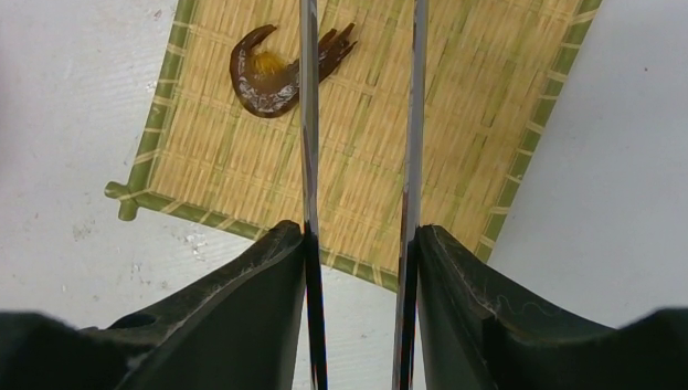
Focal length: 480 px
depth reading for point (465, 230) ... 27.7 centimetres.
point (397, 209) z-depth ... 28.2 centimetres.
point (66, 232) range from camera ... 31.6 centimetres.
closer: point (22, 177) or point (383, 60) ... Point (383, 60).
